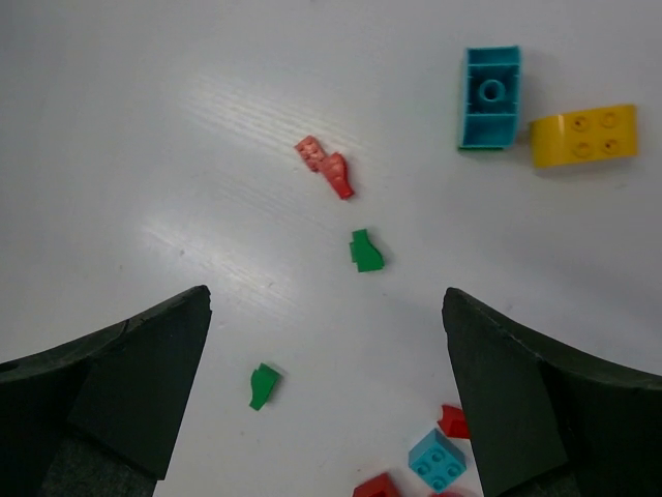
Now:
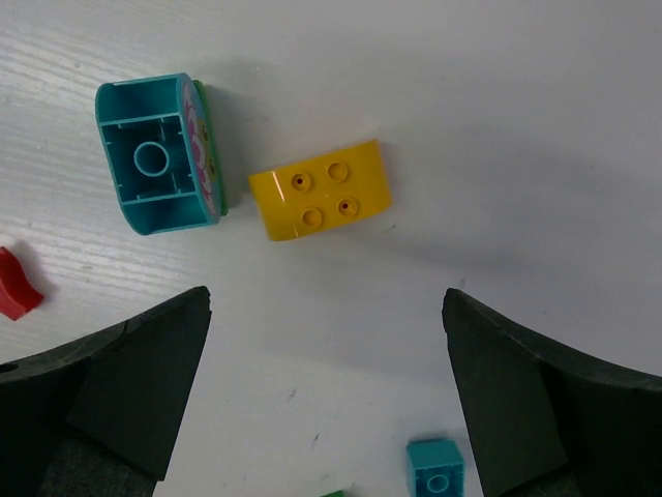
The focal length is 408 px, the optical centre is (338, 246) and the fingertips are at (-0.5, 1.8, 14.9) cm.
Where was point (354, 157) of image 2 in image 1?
[622, 112]
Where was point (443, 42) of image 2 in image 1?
out of view
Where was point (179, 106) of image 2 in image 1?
[518, 60]
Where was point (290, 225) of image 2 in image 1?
[563, 153]
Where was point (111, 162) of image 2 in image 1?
[466, 87]
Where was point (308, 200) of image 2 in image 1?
[582, 137]
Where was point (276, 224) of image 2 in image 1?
[551, 152]
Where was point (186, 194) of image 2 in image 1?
[509, 114]
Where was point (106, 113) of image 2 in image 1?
[472, 59]
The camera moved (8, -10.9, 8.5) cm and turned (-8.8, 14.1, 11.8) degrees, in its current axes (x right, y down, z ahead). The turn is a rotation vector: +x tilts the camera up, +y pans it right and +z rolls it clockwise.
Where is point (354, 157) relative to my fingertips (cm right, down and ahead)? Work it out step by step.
Same point in image 1: (622, 112)
Lens distortion: small
With the camera's turn undone = (622, 112) rotated by (8.8, -14.1, -11.8) degrees = (471, 16)
Shift in y = 16 - 157 = -141 px
Pixels from centre = 16 - 246 = -230 px
Depth = (focal length × move down - pixels from centre × move ahead) / shift = (408 × (-10.9) - (-230) × 8.5) / (-141) = (-4447.2 - (-1955)) / (-141) = -2492.2 / (-141) = 17.7 cm
Right of the camera = (x - centre x) × depth / focal length = (354 - 338) × 17.7 / 408 = 0.7 cm
Down from the camera = (y - centre y) × depth / focal length = (157 - 246) × 17.7 / 408 = -3.9 cm
From the fingertips = (right, down, depth) - fingertips = (0.7, -3.9, 17.7) - (-0.5, 1.8, 14.9) = (1.2, -5.7, 2.8) cm
Between the fingers? no
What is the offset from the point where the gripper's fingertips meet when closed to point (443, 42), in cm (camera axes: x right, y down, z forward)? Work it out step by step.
Same point in image 1: out of view, so can't triangulate
Depth by eye ≈ 19.8 cm
Right of the camera = (x - centre x) × depth / focal length = (443 - 338) × 19.8 / 408 = 5.1 cm
Down from the camera = (y - centre y) × depth / focal length = (42 - 246) × 19.8 / 408 = -9.9 cm
From the fingertips = (right, down, depth) - fingertips = (5.1, -9.9, 19.8) - (-0.5, 1.8, 14.9) = (5.6, -11.7, 4.9) cm
Between the fingers? no
